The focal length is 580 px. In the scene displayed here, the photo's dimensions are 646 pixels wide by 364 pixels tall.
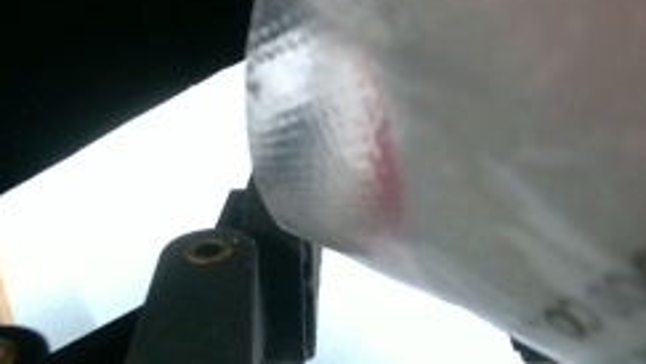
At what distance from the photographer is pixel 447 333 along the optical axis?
9.52 inches

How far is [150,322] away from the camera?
67 mm

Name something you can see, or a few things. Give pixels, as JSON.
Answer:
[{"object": "packet", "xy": [612, 51]}]

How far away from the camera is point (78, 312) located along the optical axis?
30.3cm

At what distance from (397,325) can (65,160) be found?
26.2 centimetres

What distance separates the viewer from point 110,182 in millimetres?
365

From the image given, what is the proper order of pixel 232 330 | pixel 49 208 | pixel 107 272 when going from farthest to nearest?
pixel 49 208
pixel 107 272
pixel 232 330

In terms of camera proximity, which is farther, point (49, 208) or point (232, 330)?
point (49, 208)

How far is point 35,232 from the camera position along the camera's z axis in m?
0.351

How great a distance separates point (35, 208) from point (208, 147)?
0.113m

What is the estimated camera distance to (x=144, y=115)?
403mm

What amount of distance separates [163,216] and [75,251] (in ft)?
0.170

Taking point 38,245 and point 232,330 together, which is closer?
point 232,330

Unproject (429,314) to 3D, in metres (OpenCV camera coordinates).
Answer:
(0.046, 0.056, 0.249)

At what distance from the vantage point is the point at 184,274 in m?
0.075

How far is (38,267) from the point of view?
0.332m

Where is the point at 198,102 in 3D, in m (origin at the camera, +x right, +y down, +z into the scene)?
(-0.086, -0.056, 0.398)

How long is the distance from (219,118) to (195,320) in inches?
12.63
